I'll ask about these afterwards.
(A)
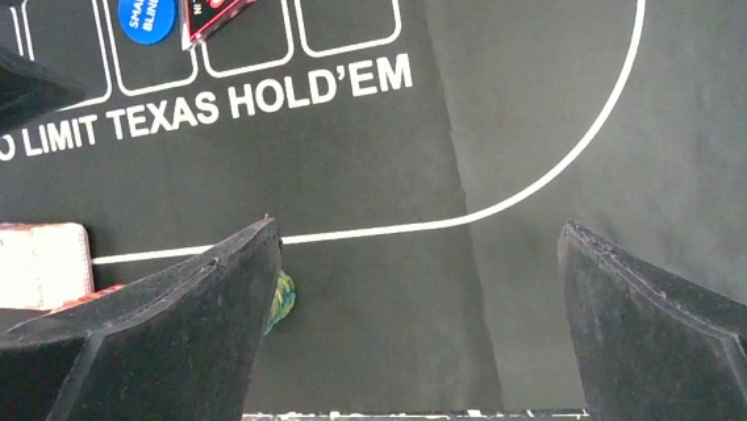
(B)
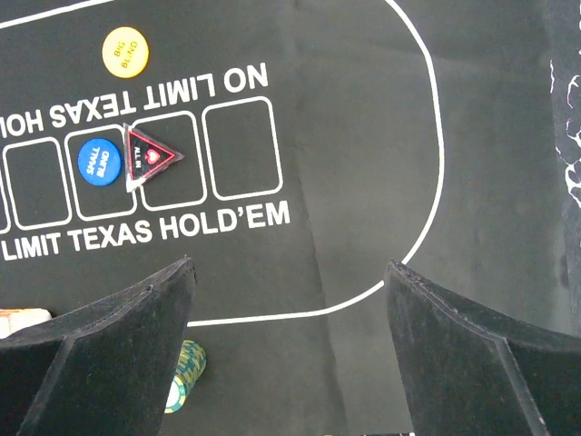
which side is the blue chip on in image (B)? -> Left
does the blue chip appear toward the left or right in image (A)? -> Left
